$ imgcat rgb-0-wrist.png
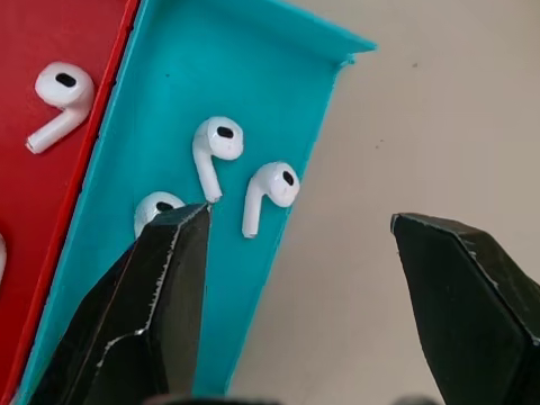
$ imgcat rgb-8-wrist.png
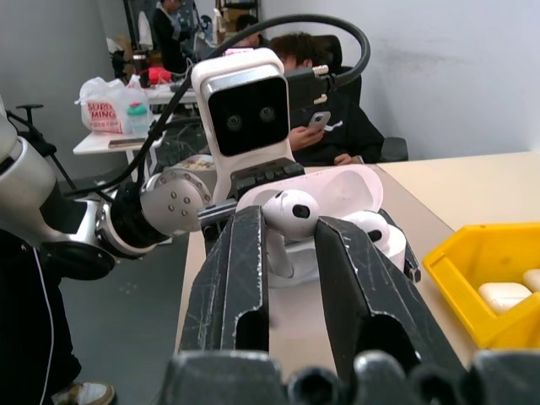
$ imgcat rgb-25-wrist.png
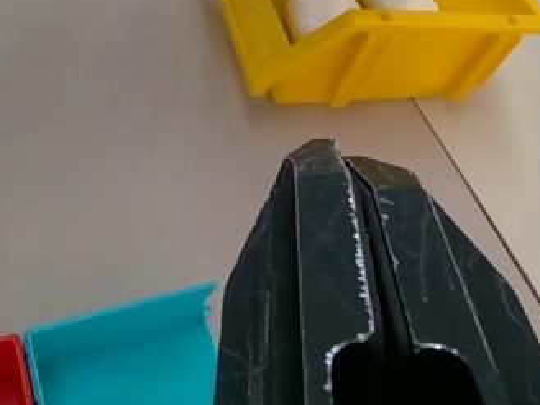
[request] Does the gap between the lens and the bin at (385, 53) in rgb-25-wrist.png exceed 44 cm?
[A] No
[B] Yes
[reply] [A]
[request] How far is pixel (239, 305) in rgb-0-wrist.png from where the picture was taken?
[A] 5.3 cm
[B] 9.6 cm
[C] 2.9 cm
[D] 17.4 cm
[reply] [D]
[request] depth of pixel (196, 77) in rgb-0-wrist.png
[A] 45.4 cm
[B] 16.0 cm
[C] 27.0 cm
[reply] [B]
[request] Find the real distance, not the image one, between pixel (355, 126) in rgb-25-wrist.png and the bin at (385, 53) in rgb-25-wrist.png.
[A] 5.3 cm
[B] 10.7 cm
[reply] [A]
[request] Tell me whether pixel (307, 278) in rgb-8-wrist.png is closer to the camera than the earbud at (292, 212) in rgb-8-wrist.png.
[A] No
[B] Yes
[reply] [A]
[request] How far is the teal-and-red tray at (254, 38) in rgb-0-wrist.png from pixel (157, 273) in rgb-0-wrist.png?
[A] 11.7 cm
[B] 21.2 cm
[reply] [A]
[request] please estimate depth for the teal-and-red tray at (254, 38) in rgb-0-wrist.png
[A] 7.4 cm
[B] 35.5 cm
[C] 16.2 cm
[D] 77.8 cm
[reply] [C]
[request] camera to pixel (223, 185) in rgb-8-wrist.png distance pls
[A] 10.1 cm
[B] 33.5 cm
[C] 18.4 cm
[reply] [C]
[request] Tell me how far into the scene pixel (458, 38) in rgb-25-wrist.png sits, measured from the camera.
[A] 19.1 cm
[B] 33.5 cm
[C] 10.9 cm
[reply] [B]
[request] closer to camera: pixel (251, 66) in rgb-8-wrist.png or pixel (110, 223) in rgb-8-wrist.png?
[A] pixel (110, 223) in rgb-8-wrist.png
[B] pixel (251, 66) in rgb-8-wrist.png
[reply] [B]
